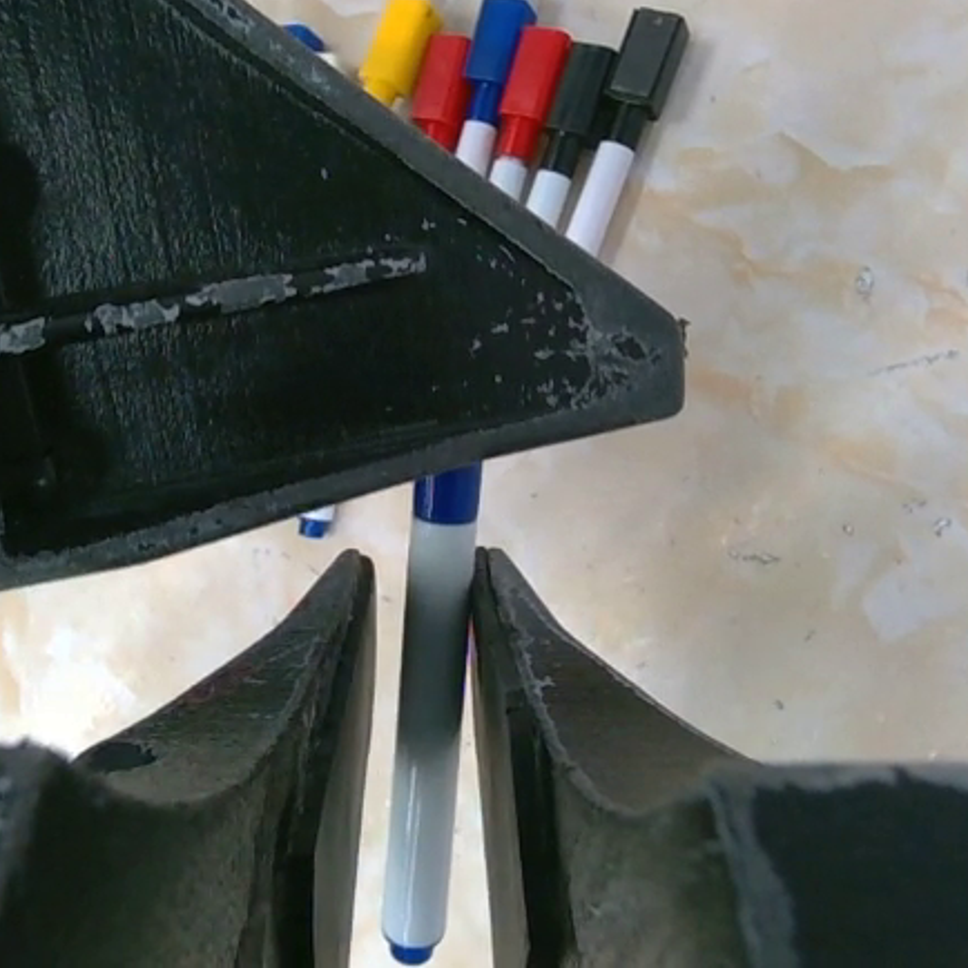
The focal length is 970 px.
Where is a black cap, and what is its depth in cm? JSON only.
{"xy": [654, 30], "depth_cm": 23.4}
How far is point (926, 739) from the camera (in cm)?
20.9
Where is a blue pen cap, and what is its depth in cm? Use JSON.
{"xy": [509, 3], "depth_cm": 24.9}
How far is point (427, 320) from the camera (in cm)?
10.7
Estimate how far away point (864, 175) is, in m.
0.224
